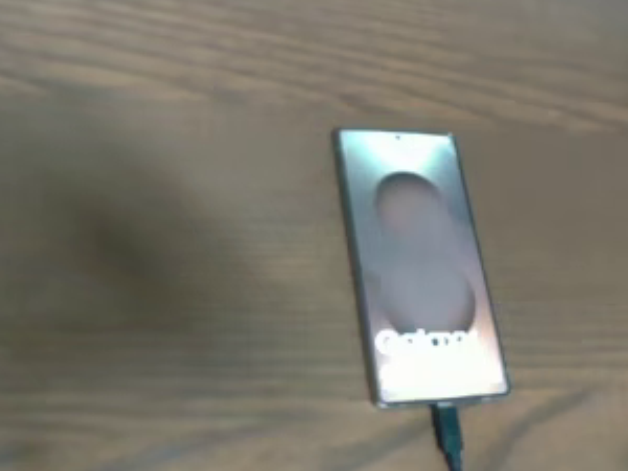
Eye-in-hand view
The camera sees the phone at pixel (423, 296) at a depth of 14.5 in.
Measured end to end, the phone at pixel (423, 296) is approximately 6.3 in.
